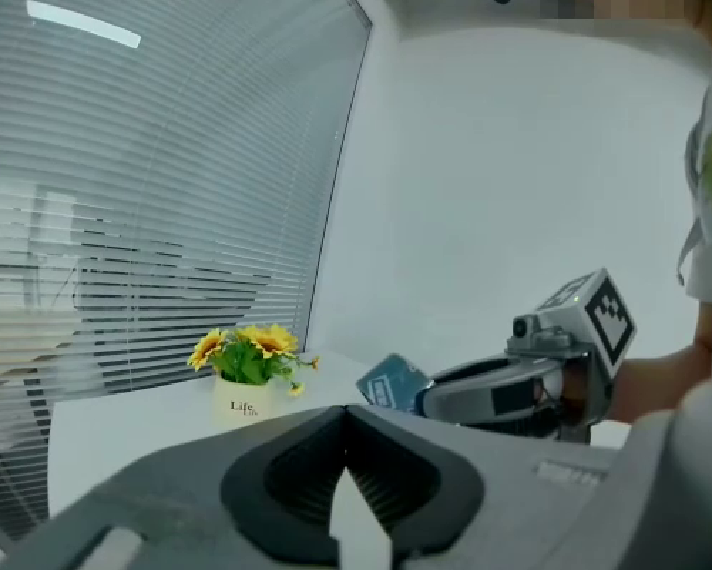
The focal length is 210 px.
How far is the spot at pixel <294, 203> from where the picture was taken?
Looks like 24.4 in.
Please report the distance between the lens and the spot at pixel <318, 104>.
Around 23.9 in.
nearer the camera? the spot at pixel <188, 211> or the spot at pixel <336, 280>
The spot at pixel <188, 211> is nearer.
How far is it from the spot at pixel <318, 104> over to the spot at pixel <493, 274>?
roughly 30.9 in
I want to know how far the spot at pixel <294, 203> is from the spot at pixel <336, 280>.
Roughly 11.6 in.
